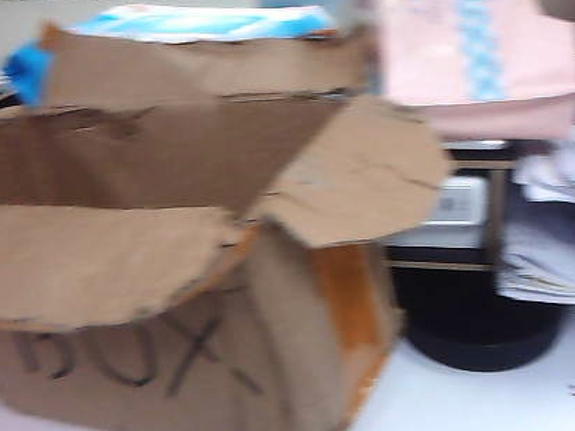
Of the two, point (477,188) and point (161,251), the one nearest the camera is point (161,251).
The box at (154,272) appears at a camera distance of 214 millimeters.
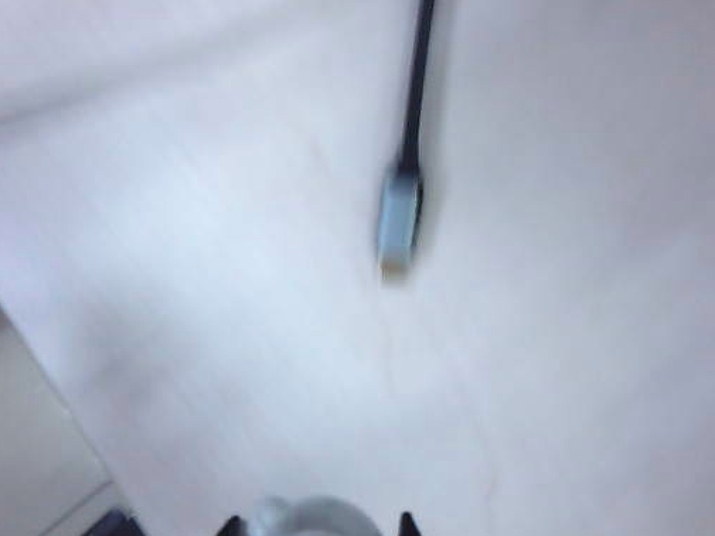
Of the two, point (180,43) and the white table at (605,366), the one nearest the camera is the white table at (605,366).
Point (523,272) appears at a camera distance of 181 millimeters.
